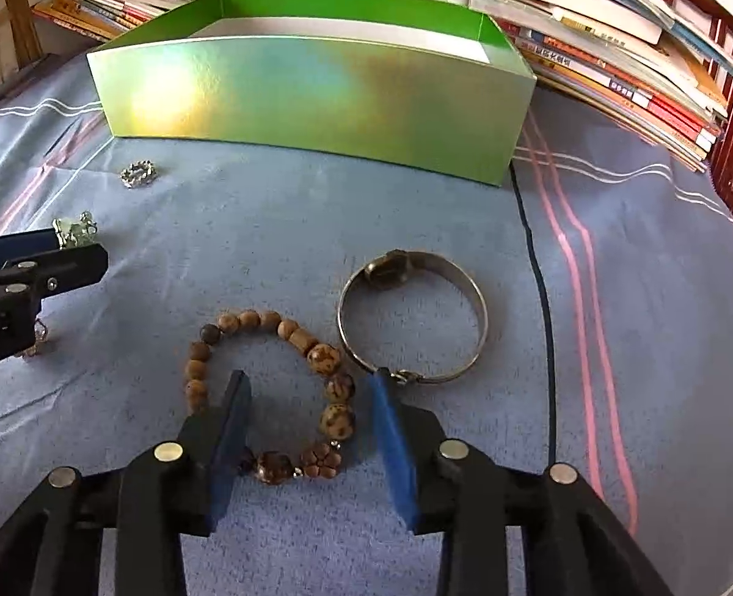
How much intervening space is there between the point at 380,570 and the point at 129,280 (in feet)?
0.512

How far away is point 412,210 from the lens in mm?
190

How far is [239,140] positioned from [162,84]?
64mm

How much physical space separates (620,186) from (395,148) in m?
0.174

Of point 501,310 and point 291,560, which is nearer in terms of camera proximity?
point 291,560

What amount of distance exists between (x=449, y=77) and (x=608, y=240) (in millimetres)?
127

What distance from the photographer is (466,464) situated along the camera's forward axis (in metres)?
0.074

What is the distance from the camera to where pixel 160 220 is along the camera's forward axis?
0.561ft

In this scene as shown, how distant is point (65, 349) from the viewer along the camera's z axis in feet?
0.402

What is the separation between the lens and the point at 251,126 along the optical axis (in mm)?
203

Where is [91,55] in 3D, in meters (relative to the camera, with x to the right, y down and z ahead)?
(-0.172, -0.159, 0.156)

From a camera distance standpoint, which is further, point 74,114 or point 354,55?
point 74,114

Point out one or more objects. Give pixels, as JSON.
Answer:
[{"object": "wooden bead bracelet", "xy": [270, 377]}, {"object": "silver bangle", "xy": [413, 316]}]

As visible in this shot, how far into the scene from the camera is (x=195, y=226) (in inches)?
6.71

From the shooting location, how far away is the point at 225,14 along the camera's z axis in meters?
0.295

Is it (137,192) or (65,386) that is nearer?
(65,386)

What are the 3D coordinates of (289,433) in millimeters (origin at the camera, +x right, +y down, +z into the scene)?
(-25, 46, 120)

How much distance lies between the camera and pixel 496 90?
0.161 metres
